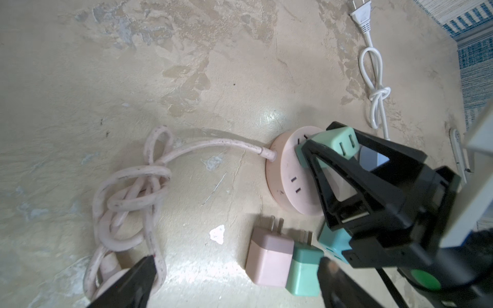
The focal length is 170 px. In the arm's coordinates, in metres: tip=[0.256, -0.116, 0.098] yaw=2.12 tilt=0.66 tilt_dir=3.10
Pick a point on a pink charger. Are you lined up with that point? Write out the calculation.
Pink charger: at (269, 258)
Going straight down, the gripper lands at: (200, 208)
Offset right in the image ≈ 0.063 m
Offset up in the image ≈ -0.046 m
Image right, in the arm's axes = (cos(yaw), sin(yaw)) = (cos(2.12), sin(2.12)) = (-0.522, 0.853)
Image up, in the arm's axes = (-sin(yaw), cos(yaw)) = (-0.853, -0.522)
Move = offset right × image right + offset up × image up = 0.063 × (-0.522, 0.853) + (-0.046) × (-0.853, -0.522) = (0.006, 0.078) m
Target = tip + move = (0.256, -0.116) + (0.006, 0.078) = (0.262, -0.038) m
Length of the move = √(0.006² + 0.078²) = 0.078 m
Lined up (within 0.02 m)? 0.078 ≥ 0.02, so no
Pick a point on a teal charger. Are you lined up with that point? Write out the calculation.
Teal charger: at (333, 239)
Going straight down, the gripper lands at: (200, 208)
Offset right in the image ≈ 0.161 m
Offset up in the image ≈ -0.047 m
Image right, in the arm's axes = (cos(yaw), sin(yaw)) = (cos(2.12), sin(2.12)) = (-0.522, 0.853)
Image up, in the arm's axes = (-sin(yaw), cos(yaw)) = (-0.853, -0.522)
Move = offset right × image right + offset up × image up = 0.161 × (-0.522, 0.853) + (-0.047) × (-0.853, -0.522) = (-0.044, 0.162) m
Target = tip + move = (0.256, -0.116) + (-0.044, 0.162) = (0.212, 0.046) m
Length of the move = √((-0.044)² + 0.162²) = 0.168 m
Lined up (within 0.02 m)? 0.168 ≥ 0.02, so no
